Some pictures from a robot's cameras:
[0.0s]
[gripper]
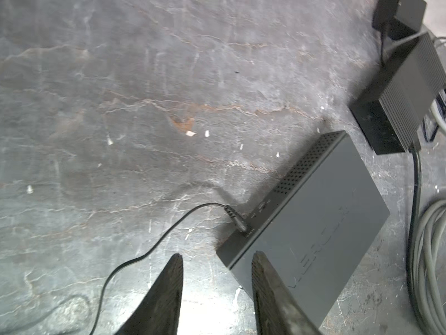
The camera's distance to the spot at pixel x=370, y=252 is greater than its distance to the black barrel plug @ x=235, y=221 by 8.1 cm.
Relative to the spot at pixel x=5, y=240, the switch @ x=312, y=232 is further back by 5.6 cm.
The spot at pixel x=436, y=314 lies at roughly 24.5 cm from the camera.
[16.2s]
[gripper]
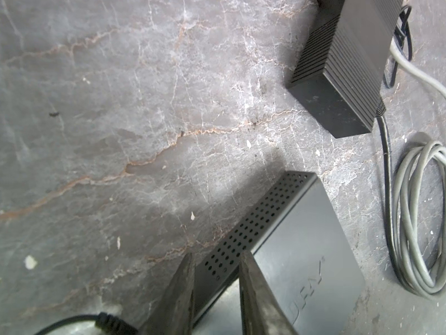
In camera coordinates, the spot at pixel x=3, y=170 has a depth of 7.4 cm.
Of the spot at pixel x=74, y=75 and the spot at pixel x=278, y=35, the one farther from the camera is the spot at pixel x=278, y=35.
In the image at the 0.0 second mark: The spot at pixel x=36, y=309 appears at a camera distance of 11.8 cm.
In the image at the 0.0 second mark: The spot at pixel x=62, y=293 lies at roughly 12.3 cm from the camera.
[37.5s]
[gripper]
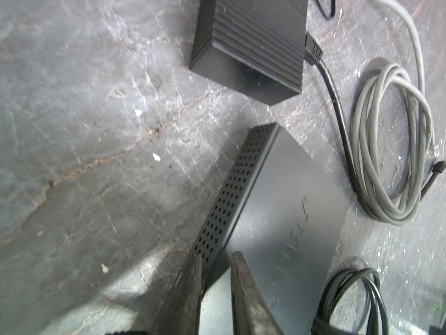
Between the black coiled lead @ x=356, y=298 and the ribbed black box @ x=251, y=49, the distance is 27.3 cm.
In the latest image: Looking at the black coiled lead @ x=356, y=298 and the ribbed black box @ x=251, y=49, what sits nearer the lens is the ribbed black box.
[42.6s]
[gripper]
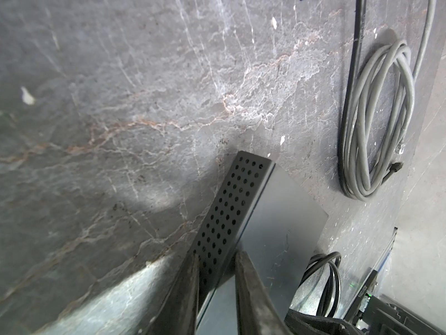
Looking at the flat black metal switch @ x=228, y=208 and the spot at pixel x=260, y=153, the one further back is the spot at pixel x=260, y=153.
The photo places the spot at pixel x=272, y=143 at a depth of 13.3 cm.
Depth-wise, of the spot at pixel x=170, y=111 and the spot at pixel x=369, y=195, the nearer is the spot at pixel x=170, y=111.
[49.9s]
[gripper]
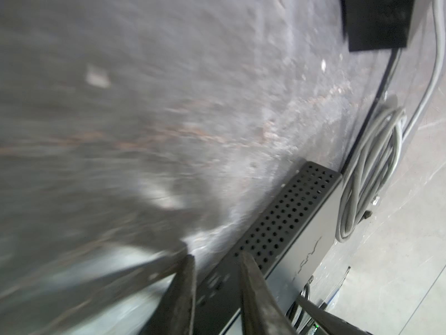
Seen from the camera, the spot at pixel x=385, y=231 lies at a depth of 64.2 cm.
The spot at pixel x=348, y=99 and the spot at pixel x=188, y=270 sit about 16.7 cm from each other.
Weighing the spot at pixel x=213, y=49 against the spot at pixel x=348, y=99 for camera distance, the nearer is the spot at pixel x=213, y=49.
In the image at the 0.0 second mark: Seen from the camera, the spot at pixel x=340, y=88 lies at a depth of 21.4 cm.
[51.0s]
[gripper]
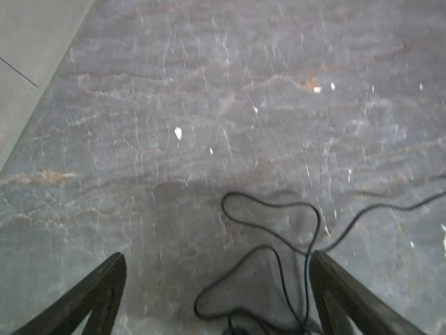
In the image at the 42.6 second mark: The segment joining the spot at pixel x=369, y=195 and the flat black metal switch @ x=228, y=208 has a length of 25.0 cm.
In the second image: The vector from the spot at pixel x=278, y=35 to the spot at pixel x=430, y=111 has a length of 29.8 cm.
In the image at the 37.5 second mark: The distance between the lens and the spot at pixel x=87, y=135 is 8.8 cm.
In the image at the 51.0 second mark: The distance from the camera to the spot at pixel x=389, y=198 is 13.9 cm.
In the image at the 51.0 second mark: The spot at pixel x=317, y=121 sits 16.0 cm from the camera.
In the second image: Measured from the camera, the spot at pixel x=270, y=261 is 10.6 cm away.
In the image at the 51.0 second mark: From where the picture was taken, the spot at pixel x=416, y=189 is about 13.9 cm away.
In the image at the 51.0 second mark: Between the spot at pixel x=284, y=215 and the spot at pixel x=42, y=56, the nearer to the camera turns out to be the spot at pixel x=284, y=215.
